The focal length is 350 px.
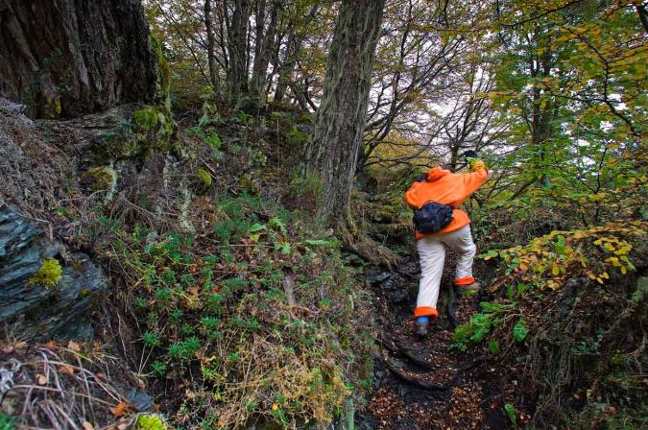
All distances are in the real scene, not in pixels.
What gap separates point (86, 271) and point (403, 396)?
11.5ft

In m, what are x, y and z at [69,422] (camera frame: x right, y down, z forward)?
(-1.18, 0.96, 1.58)

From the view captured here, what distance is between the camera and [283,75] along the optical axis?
26.9ft

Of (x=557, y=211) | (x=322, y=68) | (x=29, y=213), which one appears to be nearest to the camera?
(x=29, y=213)

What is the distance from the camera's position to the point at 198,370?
2556 mm

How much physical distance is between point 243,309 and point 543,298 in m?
3.43

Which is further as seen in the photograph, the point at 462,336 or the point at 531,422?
the point at 462,336

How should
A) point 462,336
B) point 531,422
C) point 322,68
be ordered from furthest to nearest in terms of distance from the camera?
1. point 322,68
2. point 462,336
3. point 531,422

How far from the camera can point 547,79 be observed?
3.16 m

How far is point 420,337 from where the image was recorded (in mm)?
4989

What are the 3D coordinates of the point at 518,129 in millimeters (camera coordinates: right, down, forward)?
(4978, -2220, 9160)

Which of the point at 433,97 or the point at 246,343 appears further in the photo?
the point at 433,97

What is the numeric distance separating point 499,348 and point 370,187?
5.05 meters

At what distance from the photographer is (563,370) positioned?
3434mm

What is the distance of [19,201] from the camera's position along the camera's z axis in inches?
84.9

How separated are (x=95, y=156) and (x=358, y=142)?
12.3 feet

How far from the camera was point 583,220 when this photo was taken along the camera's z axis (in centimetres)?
424

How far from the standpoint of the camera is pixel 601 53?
9.01 ft

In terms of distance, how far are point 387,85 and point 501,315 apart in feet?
20.9

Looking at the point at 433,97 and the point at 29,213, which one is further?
the point at 433,97

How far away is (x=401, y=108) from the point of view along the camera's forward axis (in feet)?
29.4

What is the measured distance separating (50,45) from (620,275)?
6.09 metres

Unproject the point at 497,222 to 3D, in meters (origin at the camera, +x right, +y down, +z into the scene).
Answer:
(3.05, 0.12, 6.35)
